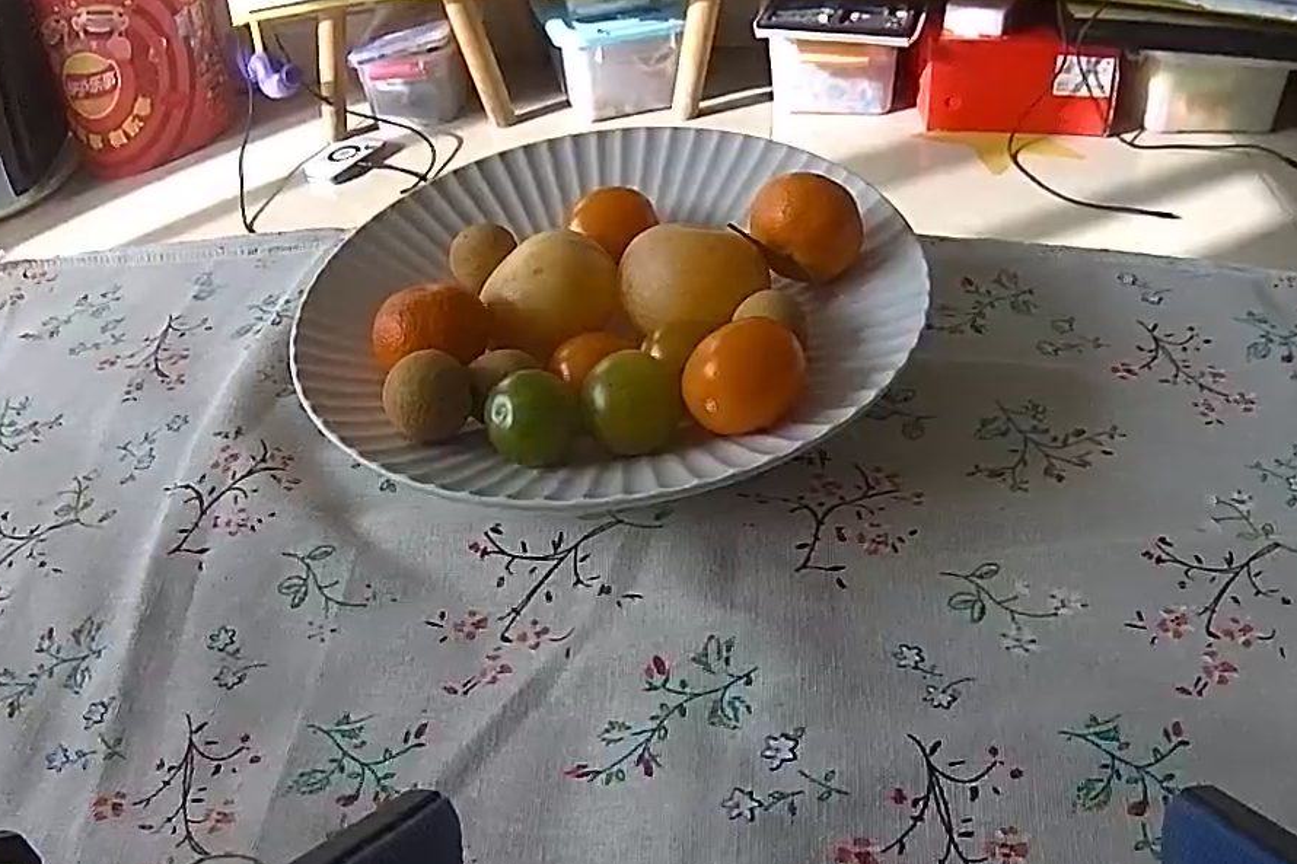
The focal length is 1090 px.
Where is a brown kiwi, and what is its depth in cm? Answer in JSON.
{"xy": [427, 395], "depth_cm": 29.2}
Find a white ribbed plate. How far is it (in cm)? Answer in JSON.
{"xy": [861, 373], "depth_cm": 31.5}
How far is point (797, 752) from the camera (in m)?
0.258
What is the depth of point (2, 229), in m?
1.114
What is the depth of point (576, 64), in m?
1.163
